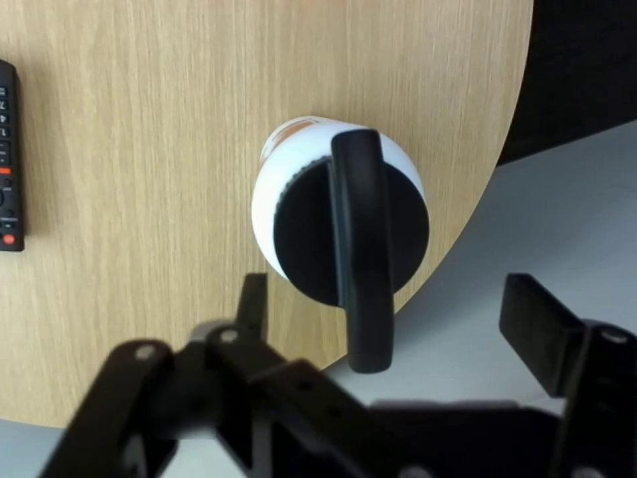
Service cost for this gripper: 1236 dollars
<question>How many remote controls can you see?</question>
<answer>Just one</answer>
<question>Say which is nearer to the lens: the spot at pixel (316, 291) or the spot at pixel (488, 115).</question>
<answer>spot at pixel (316, 291)</answer>
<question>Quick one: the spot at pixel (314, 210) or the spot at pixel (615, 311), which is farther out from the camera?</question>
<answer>spot at pixel (615, 311)</answer>
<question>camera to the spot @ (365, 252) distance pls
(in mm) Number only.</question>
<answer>169</answer>
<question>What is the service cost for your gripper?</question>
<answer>The service cost for the gripper is 1236 dollars.</answer>
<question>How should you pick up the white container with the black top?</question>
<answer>Close your fingers on either side of the black bar on its top and lift it gently, keeping it upright.</answer>
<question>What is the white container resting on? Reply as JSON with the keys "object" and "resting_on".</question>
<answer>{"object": "white container", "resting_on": "wooden table"}</answer>
